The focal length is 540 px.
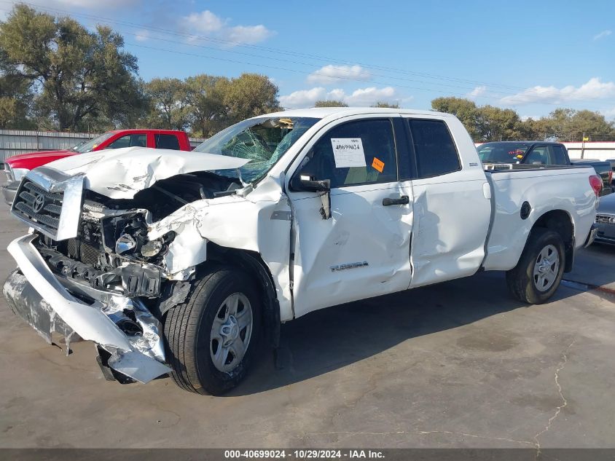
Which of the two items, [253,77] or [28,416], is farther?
[253,77]

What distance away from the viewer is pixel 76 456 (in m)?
3.06

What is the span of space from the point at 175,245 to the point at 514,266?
12.5 ft

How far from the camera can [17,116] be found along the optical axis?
35.2 meters

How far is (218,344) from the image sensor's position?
3.68 metres

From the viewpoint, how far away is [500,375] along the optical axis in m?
4.25

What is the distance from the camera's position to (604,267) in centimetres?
819

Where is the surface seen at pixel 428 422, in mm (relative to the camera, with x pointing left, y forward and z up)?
(-790, 3507, -1260)

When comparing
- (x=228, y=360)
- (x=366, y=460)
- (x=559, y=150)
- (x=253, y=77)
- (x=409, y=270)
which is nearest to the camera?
(x=366, y=460)

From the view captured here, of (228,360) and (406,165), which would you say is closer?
(228,360)

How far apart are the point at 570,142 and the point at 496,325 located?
53.4 m

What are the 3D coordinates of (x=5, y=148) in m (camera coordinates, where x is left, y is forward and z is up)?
(16.28, 28.87, 4.44)

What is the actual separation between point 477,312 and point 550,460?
9.07 feet

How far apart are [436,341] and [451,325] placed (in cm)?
52

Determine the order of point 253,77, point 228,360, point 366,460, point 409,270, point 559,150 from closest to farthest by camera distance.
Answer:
1. point 366,460
2. point 228,360
3. point 409,270
4. point 559,150
5. point 253,77

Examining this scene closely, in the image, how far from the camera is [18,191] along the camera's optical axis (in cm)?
405

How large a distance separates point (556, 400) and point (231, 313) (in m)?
2.42

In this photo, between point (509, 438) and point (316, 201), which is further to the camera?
point (316, 201)

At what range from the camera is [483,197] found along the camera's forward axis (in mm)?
5128

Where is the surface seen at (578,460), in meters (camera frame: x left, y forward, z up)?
(-1.59, 3.13, -1.35)

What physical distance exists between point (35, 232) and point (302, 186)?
2.22 metres

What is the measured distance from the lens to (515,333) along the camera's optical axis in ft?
17.0

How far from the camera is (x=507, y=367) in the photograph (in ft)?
14.4
